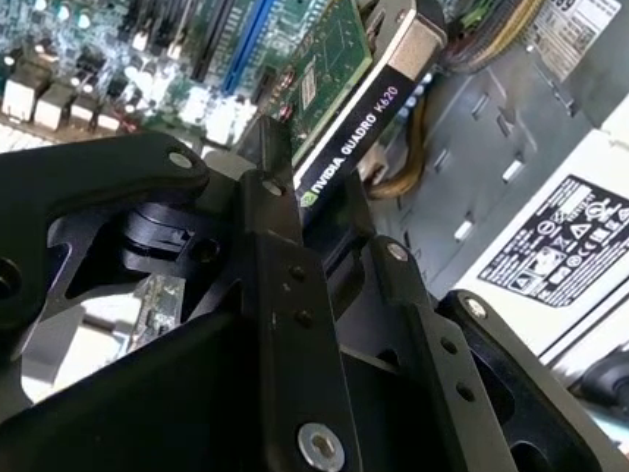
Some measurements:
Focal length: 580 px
estimated depth of the spot at pixel <251, 188> = 4.4 inches
viewer distance to the spot at pixel <245, 24> = 13.3 inches
Distance (the spot at pixel <251, 188>, the spot at pixel <436, 179>) = 9.3 inches
the spot at pixel <332, 101> vs the spot at pixel <610, 244> nearer camera = the spot at pixel <332, 101>
distance between the spot at pixel <474, 129> and the spot at pixel <610, 244> = 3.5 inches
estimated depth of the spot at pixel <6, 185> = 3.1 inches
true distance the spot at pixel <332, 101> to the spot at pixel <245, 24> = 9.1 inches
viewer distance to the spot at pixel <474, 129> = 12.2 inches
